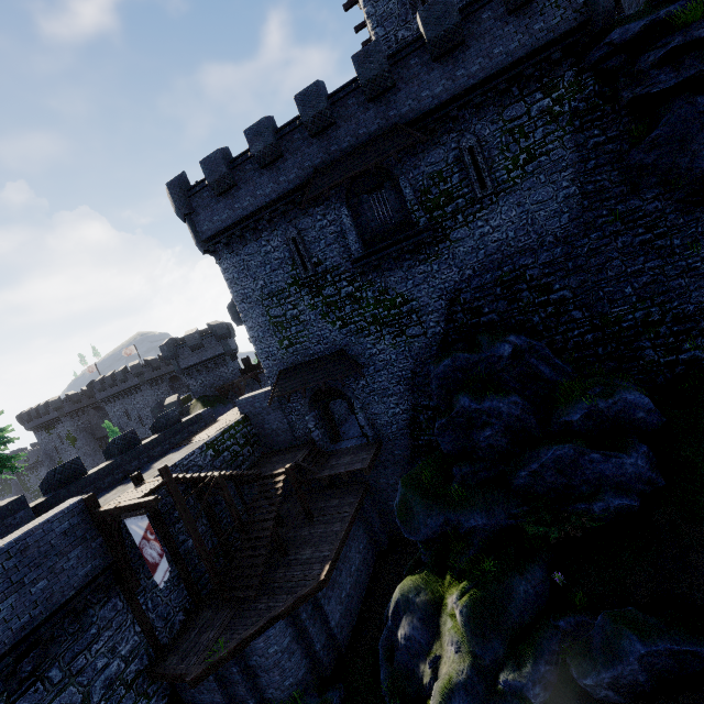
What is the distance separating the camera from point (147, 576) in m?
14.2

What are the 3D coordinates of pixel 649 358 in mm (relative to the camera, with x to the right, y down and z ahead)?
(11953, 243, 14141)

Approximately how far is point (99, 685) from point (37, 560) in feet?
16.2

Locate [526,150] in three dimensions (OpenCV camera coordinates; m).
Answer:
(7.29, -8.44, 14.71)

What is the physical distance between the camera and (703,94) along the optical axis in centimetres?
1196

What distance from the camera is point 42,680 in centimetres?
1070

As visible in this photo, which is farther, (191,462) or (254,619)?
(191,462)

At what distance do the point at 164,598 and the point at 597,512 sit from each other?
1680 centimetres

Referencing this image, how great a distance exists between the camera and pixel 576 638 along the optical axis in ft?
34.4

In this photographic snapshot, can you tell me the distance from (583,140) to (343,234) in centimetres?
1066

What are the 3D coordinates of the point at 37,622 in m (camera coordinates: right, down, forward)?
(-9.46, 8.13, 10.60)

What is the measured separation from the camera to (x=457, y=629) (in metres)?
11.7

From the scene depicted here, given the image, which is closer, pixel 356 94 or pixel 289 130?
pixel 356 94

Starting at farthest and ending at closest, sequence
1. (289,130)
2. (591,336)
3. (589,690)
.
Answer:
(289,130) > (591,336) > (589,690)

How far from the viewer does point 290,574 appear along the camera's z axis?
15.3 meters

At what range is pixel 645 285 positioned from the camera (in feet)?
46.0

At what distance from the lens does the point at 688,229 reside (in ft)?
43.3

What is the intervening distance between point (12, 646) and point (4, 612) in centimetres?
96

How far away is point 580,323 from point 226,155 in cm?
1891

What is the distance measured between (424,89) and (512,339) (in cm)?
1121

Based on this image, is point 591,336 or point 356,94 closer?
point 591,336

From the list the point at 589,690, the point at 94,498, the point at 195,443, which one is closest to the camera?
the point at 589,690

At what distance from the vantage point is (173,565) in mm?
15234
